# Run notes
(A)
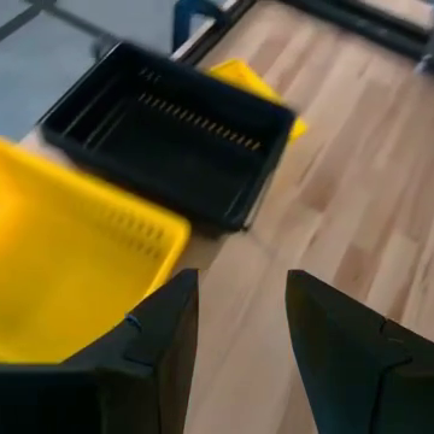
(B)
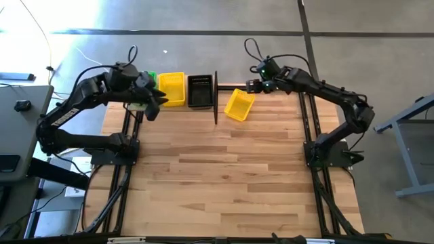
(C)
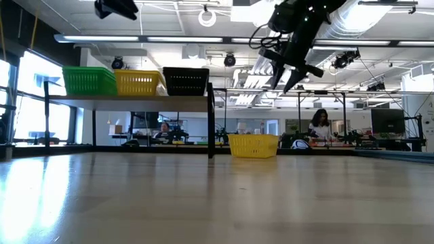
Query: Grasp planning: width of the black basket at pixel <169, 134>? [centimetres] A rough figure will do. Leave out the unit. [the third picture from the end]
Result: 16
